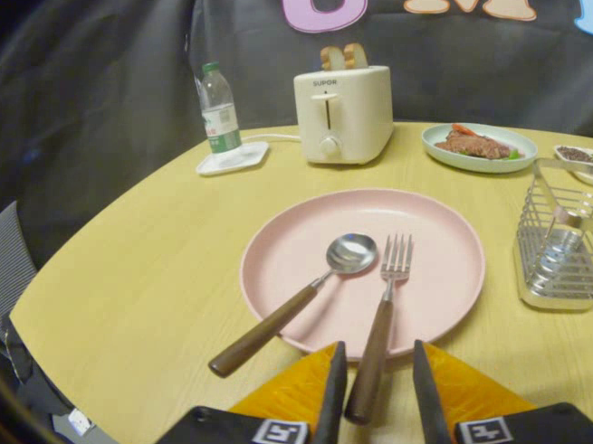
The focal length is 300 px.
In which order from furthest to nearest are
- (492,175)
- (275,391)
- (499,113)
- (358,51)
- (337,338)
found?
(499,113), (358,51), (492,175), (337,338), (275,391)

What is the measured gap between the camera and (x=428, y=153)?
43.5 cm

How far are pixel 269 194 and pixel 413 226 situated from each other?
0.222 m

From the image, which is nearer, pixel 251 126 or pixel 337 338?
pixel 337 338

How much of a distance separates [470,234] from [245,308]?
0.212 m

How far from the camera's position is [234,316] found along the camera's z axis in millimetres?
245

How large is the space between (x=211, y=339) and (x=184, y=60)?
97.8 centimetres

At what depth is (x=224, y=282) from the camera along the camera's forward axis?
28.8 centimetres

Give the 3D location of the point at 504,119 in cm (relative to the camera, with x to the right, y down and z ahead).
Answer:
(52.7, -32.8, 60.1)

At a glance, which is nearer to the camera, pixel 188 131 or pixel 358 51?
pixel 358 51

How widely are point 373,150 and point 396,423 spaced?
0.417m

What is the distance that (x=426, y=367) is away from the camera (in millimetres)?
106

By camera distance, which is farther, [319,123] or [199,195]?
[199,195]

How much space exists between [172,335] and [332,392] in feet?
0.641

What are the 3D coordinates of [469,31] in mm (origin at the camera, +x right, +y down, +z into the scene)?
(380, -574, 503)

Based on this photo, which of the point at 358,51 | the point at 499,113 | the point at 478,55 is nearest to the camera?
the point at 358,51

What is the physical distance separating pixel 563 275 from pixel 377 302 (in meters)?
0.150

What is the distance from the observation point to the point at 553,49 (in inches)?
16.10

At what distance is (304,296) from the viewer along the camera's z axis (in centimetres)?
20.9

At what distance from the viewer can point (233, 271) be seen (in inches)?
11.81

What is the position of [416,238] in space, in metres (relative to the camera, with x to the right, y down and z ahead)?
(0.116, 0.018, 0.269)

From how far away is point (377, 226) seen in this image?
0.300 m

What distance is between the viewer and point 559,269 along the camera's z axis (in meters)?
0.155
